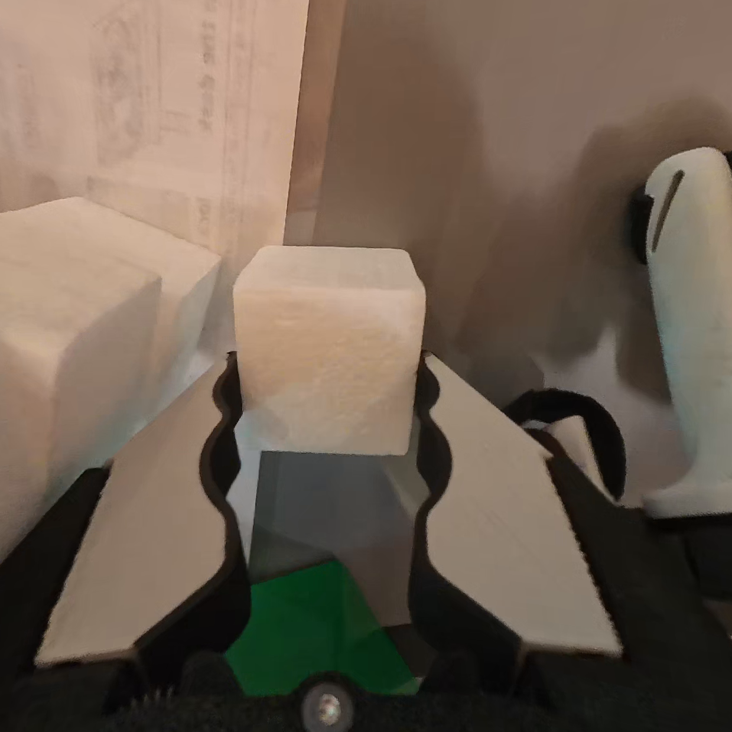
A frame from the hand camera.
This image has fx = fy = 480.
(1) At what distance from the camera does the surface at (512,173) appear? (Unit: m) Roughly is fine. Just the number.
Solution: 0.16
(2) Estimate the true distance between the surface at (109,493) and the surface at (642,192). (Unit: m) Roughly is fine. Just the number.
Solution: 0.17
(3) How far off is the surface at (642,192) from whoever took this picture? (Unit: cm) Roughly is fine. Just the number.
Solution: 16
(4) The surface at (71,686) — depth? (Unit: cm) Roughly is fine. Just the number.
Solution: 5
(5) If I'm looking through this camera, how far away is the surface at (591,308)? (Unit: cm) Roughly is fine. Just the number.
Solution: 17
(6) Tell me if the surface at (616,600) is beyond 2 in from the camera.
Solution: Yep
